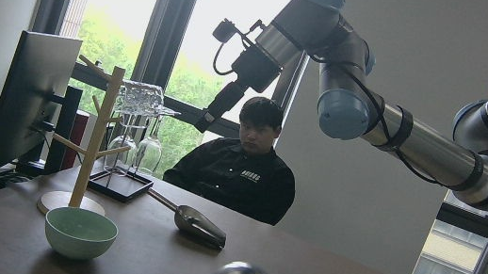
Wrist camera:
Before I do anything, I need to know how wide the green bowl at 83,230 is. Roughly is fine. Say it as you would aloud. One hundred thirty-two millimetres.
How far into the scene is the green bowl at 83,230, counting from the camera? Roughly is fine. Say it as you would aloud. Eight hundred fifty-two millimetres.
